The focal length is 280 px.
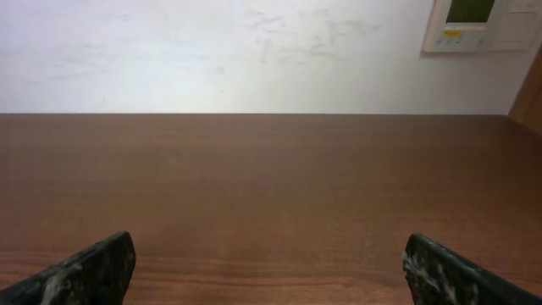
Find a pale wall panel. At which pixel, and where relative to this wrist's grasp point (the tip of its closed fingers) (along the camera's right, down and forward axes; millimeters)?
(474, 24), offset (419, -291, 457)

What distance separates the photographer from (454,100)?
63.0 cm

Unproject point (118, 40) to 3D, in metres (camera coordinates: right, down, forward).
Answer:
(-0.297, -0.220, 0.538)

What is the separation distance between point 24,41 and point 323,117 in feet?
2.047

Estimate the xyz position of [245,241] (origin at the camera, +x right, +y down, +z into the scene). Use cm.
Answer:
(-2.7, 10.4, 31.8)

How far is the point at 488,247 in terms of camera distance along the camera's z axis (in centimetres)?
31.2

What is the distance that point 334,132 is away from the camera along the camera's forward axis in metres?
0.560

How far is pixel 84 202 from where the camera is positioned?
37.3 cm

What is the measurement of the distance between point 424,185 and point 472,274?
391 mm

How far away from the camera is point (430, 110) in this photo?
64.1 cm

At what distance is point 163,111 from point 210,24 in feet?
0.713

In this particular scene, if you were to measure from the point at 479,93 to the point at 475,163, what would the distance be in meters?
0.256

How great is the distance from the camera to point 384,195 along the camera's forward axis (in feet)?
1.285

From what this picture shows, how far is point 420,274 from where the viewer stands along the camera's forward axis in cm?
8.7

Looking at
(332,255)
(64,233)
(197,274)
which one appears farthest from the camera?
(64,233)

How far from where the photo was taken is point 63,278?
6.4 cm

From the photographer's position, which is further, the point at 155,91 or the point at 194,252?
the point at 155,91

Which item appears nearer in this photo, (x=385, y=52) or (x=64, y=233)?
(x=64, y=233)
